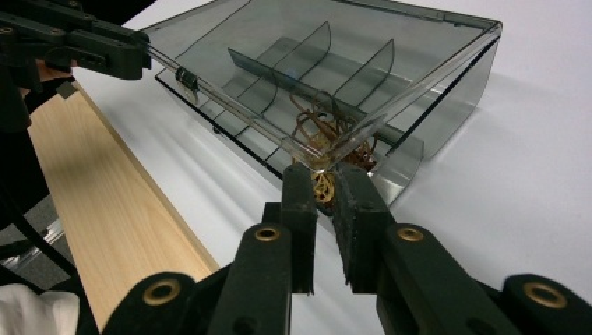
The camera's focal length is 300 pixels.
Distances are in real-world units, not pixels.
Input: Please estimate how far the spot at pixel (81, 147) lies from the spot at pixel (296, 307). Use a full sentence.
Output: The vector from the spot at pixel (81, 147) to the spot at pixel (296, 307) has a length of 0.304 meters.
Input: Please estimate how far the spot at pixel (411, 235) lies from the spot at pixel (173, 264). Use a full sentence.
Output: The vector from the spot at pixel (411, 235) to the spot at pixel (173, 264) has a length of 0.183 meters.
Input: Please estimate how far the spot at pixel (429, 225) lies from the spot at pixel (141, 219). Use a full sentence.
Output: The vector from the spot at pixel (429, 225) to the spot at pixel (141, 219) has a length of 0.207 meters.
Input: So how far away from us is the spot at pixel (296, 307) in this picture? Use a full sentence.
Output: From the viewpoint of this photo, the spot at pixel (296, 307) is 0.146 meters away.
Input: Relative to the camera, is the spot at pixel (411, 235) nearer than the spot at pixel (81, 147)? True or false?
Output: true
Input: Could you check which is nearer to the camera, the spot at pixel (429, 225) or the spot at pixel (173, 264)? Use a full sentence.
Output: Weighing the spot at pixel (429, 225) against the spot at pixel (173, 264) for camera distance, the nearer is the spot at pixel (429, 225).
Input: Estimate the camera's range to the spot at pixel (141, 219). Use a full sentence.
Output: Seen from the camera, the spot at pixel (141, 219) lies at a depth of 0.238 meters.
